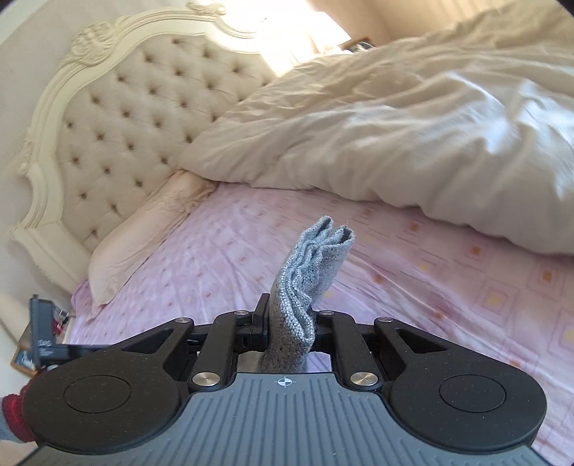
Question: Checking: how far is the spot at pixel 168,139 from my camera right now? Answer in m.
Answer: 1.068 meters.

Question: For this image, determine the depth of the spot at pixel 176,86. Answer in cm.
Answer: 100.6 centimeters.

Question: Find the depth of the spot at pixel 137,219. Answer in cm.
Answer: 84.7 centimeters.

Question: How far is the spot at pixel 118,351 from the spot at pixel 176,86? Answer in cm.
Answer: 128.5 centimeters.

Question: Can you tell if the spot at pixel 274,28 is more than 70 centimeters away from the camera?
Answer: Yep.

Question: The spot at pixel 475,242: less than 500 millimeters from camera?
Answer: Yep.

